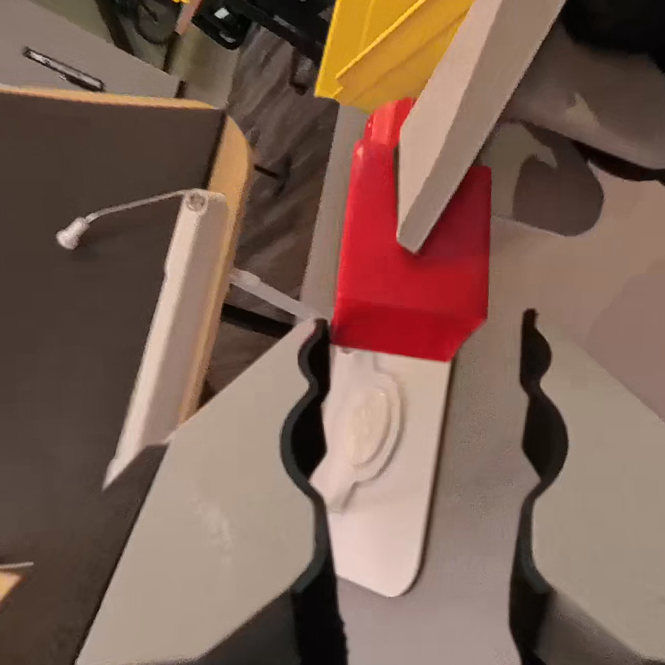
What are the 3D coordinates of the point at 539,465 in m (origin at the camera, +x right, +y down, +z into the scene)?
(0.039, 0.025, 0.099)

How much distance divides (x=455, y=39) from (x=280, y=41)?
14.799 feet

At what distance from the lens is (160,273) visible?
13.99 inches

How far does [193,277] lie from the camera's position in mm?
335

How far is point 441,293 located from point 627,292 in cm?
19.7

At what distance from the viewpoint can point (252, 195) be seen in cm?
372.2

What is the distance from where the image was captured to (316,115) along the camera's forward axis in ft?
10.08

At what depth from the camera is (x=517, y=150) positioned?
171 millimetres

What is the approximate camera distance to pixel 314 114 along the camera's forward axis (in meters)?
3.12

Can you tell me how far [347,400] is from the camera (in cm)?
48.0

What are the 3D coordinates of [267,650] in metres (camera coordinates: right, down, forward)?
(-0.007, 0.038, 0.066)

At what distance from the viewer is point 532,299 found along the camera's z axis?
1.081 ft

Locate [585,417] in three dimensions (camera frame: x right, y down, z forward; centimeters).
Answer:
(4.4, 1.4, 9.1)

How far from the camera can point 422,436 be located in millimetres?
379
